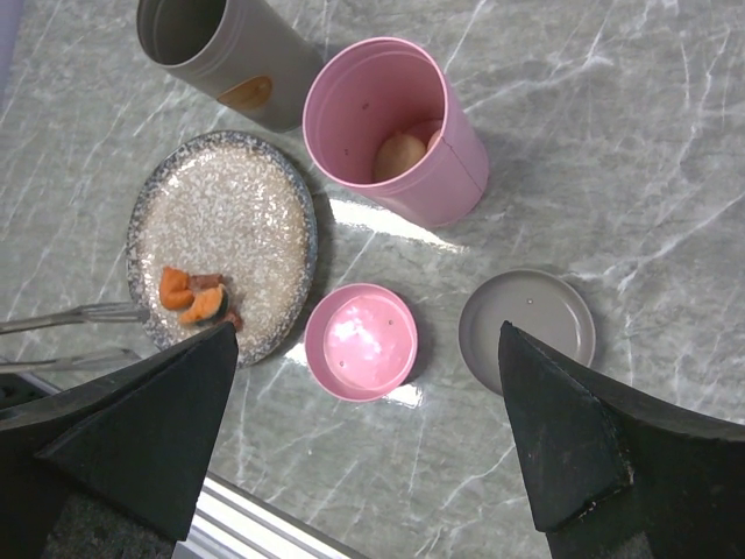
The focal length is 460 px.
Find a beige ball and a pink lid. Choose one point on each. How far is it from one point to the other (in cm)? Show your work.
Beige ball: at (402, 150), depth ≈ 41.5 cm
Pink lid: at (361, 332), depth ≈ 45.7 cm
Difference in the image plane ≈ 17.4 cm
Depth difference = 45.7 - 41.5 = 4.2 cm
Distance = √(difference in the image plane² + depth difference²) = √(17.4² + 4.2²) = 17.9 cm
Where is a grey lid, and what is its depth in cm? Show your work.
Position in the image: (531, 299)
Edges: (460, 347), (585, 305)
Size in pixels = √((585 - 460)² + (347 - 305)²) = 132 px
Real size ≈ 11.0 cm
Distance = focal length × real size / size in pixels = 460 × 11.0 / 132 = 38.3 cm
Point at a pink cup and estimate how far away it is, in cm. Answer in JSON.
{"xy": [384, 87], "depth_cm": 36.8}
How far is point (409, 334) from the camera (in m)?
0.443
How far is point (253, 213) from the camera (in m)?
0.516
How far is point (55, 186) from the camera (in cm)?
66.3
